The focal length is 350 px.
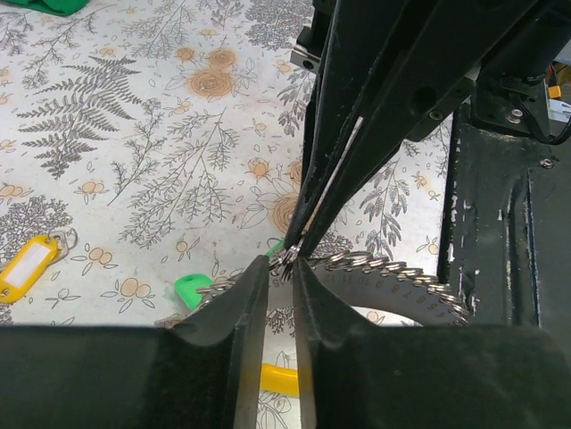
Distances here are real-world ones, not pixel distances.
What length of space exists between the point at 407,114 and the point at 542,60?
319 mm

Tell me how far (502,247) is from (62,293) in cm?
31.1

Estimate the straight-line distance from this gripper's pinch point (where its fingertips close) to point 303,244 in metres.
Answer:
0.01

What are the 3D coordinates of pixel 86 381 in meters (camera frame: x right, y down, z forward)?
(-0.018, 0.015, 0.031)

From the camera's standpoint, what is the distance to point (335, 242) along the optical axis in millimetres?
254

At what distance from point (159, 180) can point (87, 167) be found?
60 millimetres

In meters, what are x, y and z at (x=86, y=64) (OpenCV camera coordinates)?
(-0.201, -0.154, 0.343)

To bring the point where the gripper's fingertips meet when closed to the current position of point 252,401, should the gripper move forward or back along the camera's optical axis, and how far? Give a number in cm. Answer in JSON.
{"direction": "back", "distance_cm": 6.7}

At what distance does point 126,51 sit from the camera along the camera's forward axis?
35.8cm

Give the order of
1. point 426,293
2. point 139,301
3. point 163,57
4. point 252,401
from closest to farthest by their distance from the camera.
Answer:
1. point 252,401
2. point 426,293
3. point 139,301
4. point 163,57

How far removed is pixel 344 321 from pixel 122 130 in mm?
287

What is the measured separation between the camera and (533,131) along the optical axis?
0.32 m

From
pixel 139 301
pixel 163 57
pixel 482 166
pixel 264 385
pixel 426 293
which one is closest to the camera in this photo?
pixel 426 293

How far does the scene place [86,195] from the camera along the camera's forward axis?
262mm

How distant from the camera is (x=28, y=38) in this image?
0.36m

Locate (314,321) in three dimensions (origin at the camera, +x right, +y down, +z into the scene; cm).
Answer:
(0.6, 2.4, 8.1)

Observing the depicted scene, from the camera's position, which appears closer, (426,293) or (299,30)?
(426,293)

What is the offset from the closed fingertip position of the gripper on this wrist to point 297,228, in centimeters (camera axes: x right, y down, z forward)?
(0.8, -1.5, -0.4)

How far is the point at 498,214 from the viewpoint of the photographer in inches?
10.77

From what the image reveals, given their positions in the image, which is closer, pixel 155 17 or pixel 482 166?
pixel 482 166

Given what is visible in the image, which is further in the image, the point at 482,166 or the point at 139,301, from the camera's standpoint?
the point at 482,166

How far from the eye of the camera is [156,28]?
0.38 metres

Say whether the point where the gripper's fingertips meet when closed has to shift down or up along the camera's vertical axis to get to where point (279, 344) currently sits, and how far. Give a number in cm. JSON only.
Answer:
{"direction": "down", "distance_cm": 5.9}

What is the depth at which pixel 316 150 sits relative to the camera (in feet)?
0.43

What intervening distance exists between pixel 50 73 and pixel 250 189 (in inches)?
9.44

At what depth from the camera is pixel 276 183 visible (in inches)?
10.98

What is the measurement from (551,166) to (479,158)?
0.201ft
